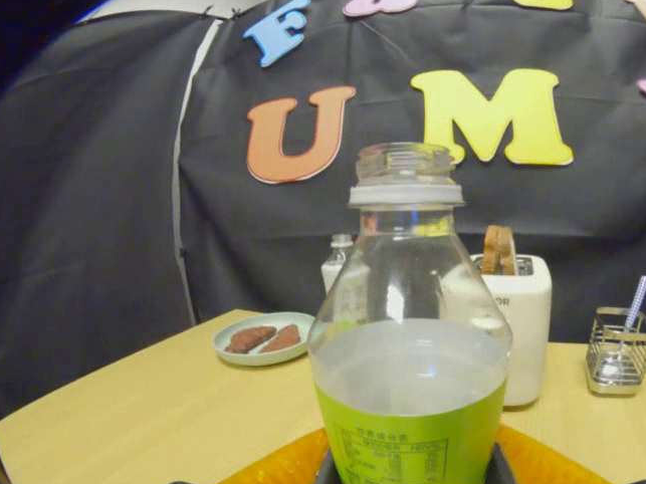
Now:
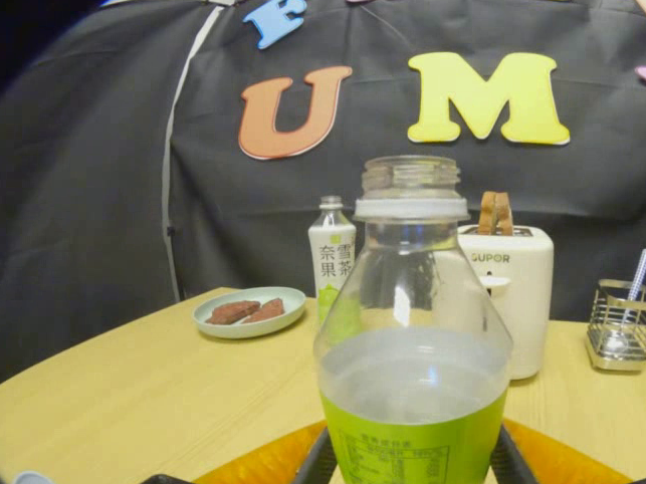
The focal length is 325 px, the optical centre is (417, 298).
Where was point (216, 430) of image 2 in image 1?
[244, 455]
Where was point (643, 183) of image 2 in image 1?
[645, 201]
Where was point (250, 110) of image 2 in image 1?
[257, 132]
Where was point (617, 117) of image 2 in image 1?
[619, 134]
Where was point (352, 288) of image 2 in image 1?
moved
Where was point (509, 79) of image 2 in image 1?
[512, 98]
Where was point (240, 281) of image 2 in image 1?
[255, 305]
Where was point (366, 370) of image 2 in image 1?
moved
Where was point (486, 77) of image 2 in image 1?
[489, 96]
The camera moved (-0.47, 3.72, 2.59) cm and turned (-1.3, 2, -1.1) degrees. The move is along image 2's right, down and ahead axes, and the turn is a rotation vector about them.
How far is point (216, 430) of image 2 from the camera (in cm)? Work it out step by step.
Match in image 1: (244, 455)
Lens distortion: too large to triangulate
Estimated depth ≈ 23.2 cm
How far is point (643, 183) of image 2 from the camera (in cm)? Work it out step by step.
Match in image 1: (645, 201)
Lens distortion: too large to triangulate
Estimated depth ≈ 47.7 cm
